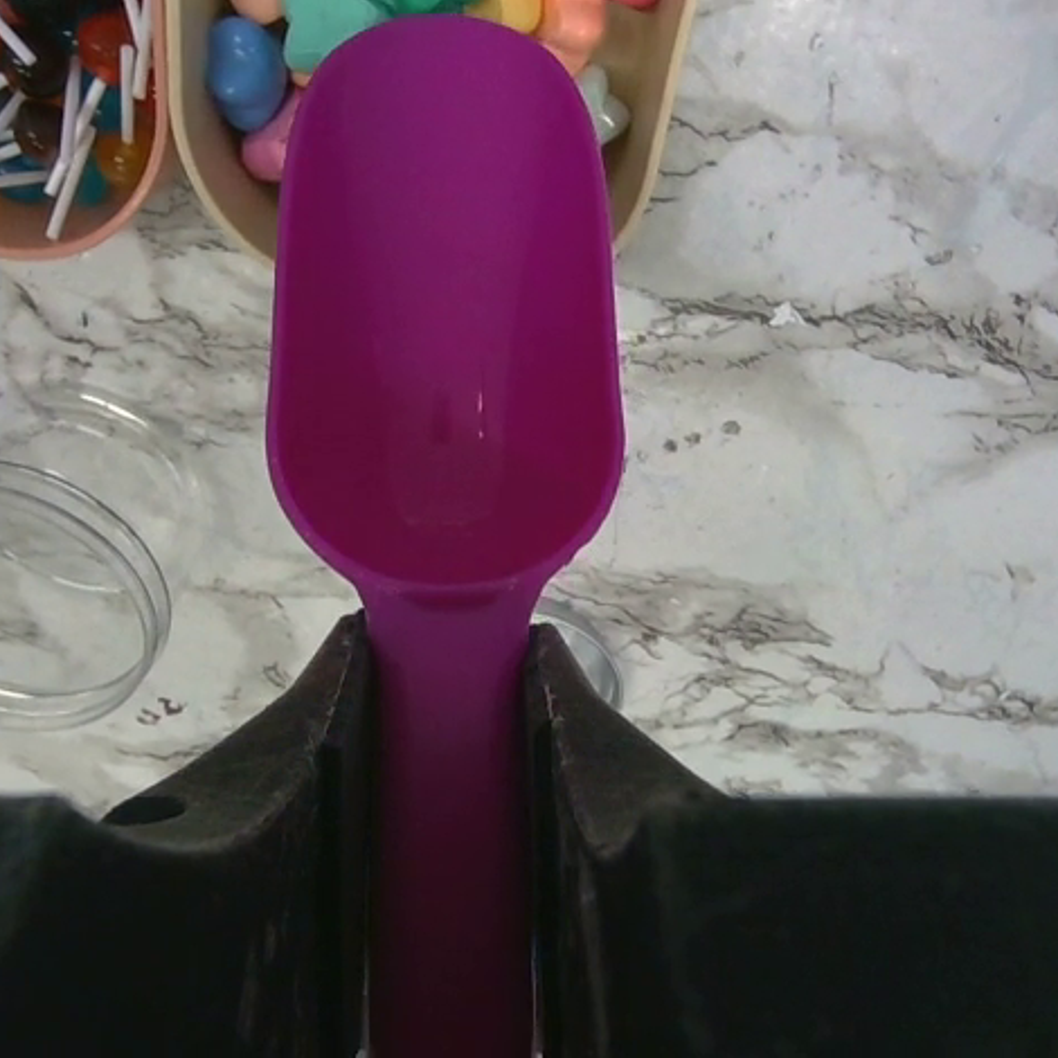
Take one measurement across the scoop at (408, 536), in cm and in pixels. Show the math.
Actual size ≈ 4.3 cm
Opposite edges: (305, 536), (588, 536)
Size in the image = 588 - 305 = 283 px
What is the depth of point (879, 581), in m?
0.307
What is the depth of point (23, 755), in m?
0.353
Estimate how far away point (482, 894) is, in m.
0.126
